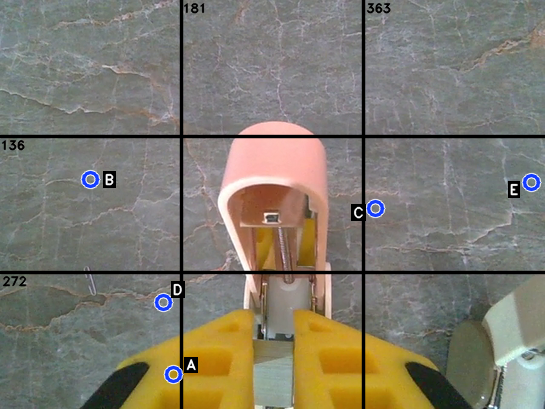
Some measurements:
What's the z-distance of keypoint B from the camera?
14.2 centimetres

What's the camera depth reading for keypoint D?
13.1 centimetres

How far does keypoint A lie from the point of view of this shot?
6.2 centimetres

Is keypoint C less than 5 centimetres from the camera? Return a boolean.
false

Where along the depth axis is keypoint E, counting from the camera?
12.2 centimetres

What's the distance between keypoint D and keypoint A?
7.5 centimetres

